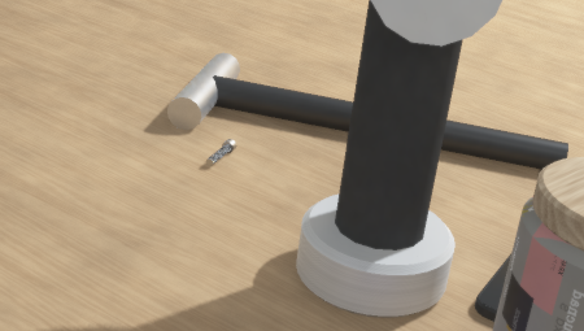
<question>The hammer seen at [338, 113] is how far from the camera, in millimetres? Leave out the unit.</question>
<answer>718</answer>
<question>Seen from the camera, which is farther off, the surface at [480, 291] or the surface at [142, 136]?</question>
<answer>surface at [142, 136]</answer>
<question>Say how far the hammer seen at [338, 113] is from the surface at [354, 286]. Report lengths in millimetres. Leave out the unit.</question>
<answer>243</answer>
